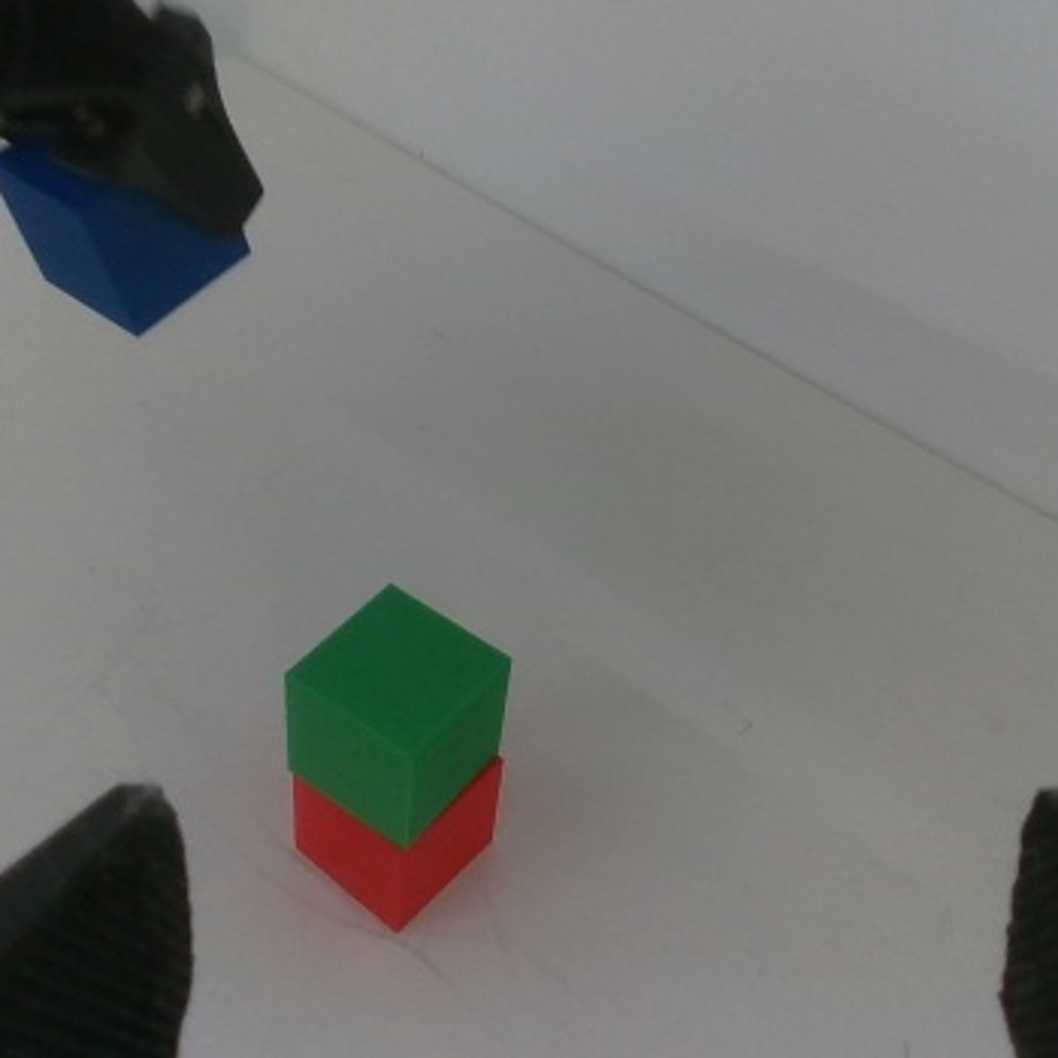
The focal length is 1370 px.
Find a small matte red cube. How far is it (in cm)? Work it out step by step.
Position in the image: (391, 878)
Edges: (311, 857), (491, 838)
Apparent size = sqrt((491 - 311)**2 + (857 - 838)**2) = 181 px
True size ~ 6.5 cm
Depth = focal length * true size / apparent size = 1370 * 6.5 / 181 = 49.2 cm
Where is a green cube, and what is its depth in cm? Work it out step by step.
Position in the image: (397, 690)
Edges: (333, 797), (454, 624)
Apparent size = sqrt((454 - 333)**2 + (797 - 624)**2) = 211 px
True size ~ 6.9 cm
Depth = focal length * true size / apparent size = 1370 * 6.9 / 211 = 44.8 cm
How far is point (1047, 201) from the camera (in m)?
0.598
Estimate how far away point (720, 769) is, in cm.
53.7
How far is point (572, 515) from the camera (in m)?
0.620
